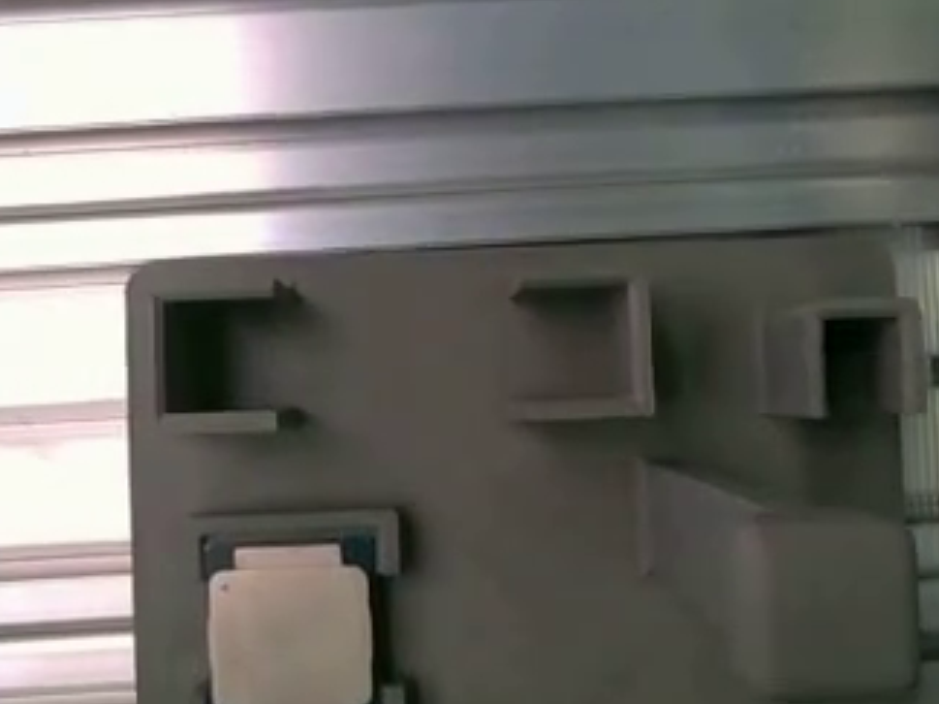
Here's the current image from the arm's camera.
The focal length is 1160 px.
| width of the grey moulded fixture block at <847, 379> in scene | 4 centimeters |
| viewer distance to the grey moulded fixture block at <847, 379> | 31 centimeters |
